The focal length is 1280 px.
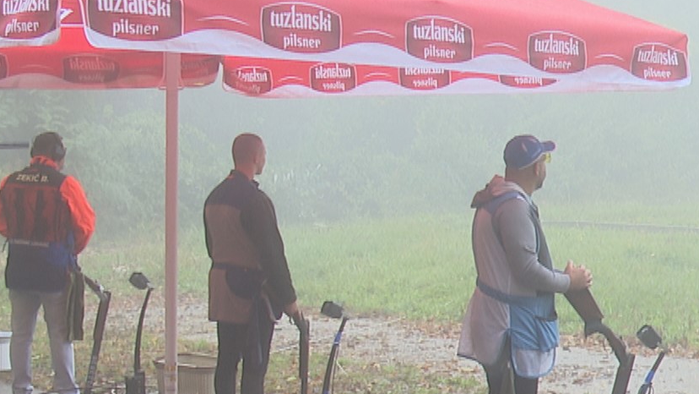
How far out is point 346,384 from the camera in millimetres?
9212

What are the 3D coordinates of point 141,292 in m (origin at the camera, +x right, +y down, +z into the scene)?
(-2.58, 1.19, 16.37)

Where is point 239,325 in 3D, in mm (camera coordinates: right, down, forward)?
(-543, 639, 6486)

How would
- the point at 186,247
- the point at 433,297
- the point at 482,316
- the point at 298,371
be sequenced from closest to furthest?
the point at 482,316
the point at 298,371
the point at 433,297
the point at 186,247

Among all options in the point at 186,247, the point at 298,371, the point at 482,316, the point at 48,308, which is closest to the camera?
the point at 482,316

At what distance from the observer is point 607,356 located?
10587 mm

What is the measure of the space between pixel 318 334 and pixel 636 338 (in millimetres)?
2971

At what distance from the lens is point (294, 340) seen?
1160 cm

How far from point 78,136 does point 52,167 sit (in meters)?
22.6

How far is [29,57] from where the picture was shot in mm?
8234

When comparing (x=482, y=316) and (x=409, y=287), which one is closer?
(x=482, y=316)

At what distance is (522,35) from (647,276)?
37.0ft

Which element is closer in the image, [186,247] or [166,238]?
[166,238]

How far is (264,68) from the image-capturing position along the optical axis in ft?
27.2

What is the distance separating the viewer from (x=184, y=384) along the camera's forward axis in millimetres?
8070

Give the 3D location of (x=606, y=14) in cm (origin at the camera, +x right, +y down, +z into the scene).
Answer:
(120, -86, 592)

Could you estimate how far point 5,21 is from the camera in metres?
4.40

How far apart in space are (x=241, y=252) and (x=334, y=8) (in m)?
1.98

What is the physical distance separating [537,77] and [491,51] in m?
0.71

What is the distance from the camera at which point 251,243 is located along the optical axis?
6417mm

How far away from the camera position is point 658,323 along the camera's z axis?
12184mm

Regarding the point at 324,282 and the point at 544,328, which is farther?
the point at 324,282

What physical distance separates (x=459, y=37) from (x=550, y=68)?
0.50 meters
